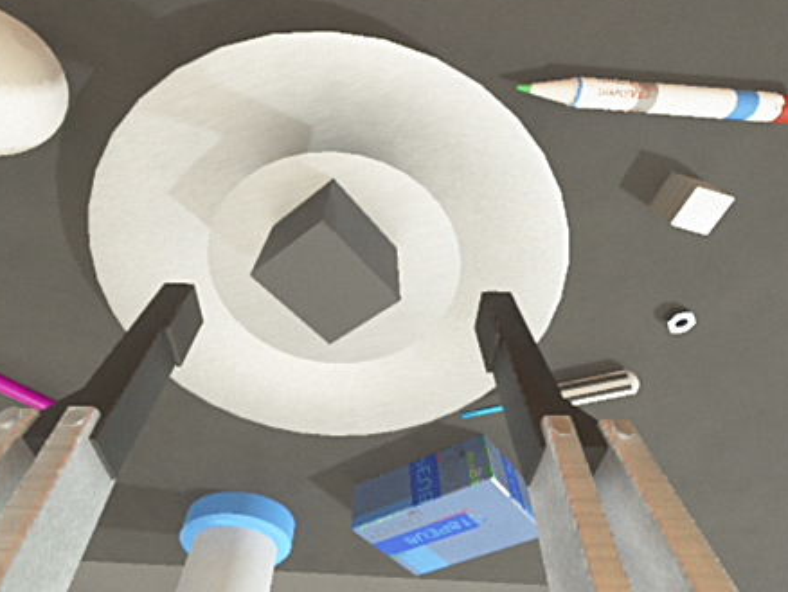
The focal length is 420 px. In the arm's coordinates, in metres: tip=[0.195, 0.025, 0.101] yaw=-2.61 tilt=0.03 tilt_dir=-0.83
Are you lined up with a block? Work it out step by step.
Block: pixel (330, 263)
Spot straight below the gripper: (344, 266)
Offset right in the picture ≈ -0.006 m
Offset up in the picture ≈ 0.001 m
Picture right, in the arm's axes = (cos(yaw), sin(yaw)) = (cos(-2.61), sin(-2.61)) = (-0.862, -0.507)
Picture up, in the arm's axes = (-sin(yaw), cos(yaw)) = (0.507, -0.862)
Move = offset right * picture right + offset up * picture up = -0.006 * (-0.862, -0.507) + 0.001 * (0.507, -0.862) = (0.006, 0.002) m
New position = tip + move = (0.195, 0.025) + (0.006, 0.002) = (0.201, 0.027) m
Distance to move = sqrt(0.006^2 + 0.002^2) = 0.006 m
Lined up (within 0.02 m)? 0.006 < 0.02, so yes
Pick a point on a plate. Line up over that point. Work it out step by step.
Plate: pixel (276, 152)
Spot straight below the gripper: (344, 266)
Offset right in the picture ≈ -0.034 m
Offset up in the picture ≈ 0.033 m
Picture right, in the arm's axes = (cos(yaw), sin(yaw)) = (cos(-2.61), sin(-2.61)) = (-0.862, -0.507)
Picture up, in the arm's axes = (-sin(yaw), cos(yaw)) = (0.507, -0.862)
Move = offset right * picture right + offset up * picture up = -0.034 * (-0.862, -0.507) + 0.033 * (0.507, -0.862) = (0.046, -0.011) m
New position = tip + move = (0.195, 0.025) + (0.046, -0.011) = (0.241, 0.014) m
Distance to move = sqrt(0.046^2 + (-0.011)^2) = 0.047 m
Lined up already (within 0.02 m)? 0.047 >= 0.02, so no
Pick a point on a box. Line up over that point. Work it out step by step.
Box: pixel (445, 508)
Spot straight below the gripper: (344, 266)
Offset right in the picture ≈ 0.066 m
Offset up in the picture ≈ -0.208 m
Picture right, in the arm's axes = (cos(yaw), sin(yaw)) = (cos(-2.61), sin(-2.61)) = (-0.862, -0.507)
Picture up, in the arm's axes = (-sin(yaw), cos(yaw)) = (0.507, -0.862)
Move = offset right * picture right + offset up * picture up = 0.066 * (-0.862, -0.507) + (-0.208) * (0.507, -0.862) = (-0.162, 0.146) m
New position = tip + move = (0.195, 0.025) + (-0.162, 0.146) = (0.033, 0.171) m
Distance to move = sqrt((-0.162)^2 + 0.146^2) = 0.218 m
Lined up already (within 0.02 m)? 0.218 >= 0.02, so no
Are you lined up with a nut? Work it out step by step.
Nut: pixel (679, 319)
Spot straight below the gripper: (344, 266)
Offset right in the picture ≈ 0.192 m
Offset up in the picture ≈ -0.062 m
Picture right, in the arm's axes = (cos(yaw), sin(yaw)) = (cos(-2.61), sin(-2.61)) = (-0.862, -0.507)
Picture up, in the arm's axes = (-sin(yaw), cos(yaw)) = (0.507, -0.862)
Move = offset right * picture right + offset up * picture up = 0.192 * (-0.862, -0.507) + (-0.062) * (0.507, -0.862) = (-0.197, -0.044) m
New position = tip + move = (0.195, 0.025) + (-0.197, -0.044) = (-0.002, -0.019) m
Distance to move = sqrt((-0.197)^2 + (-0.044)^2) = 0.202 m
Lined up (within 0.02 m)? 0.202 >= 0.02, so no
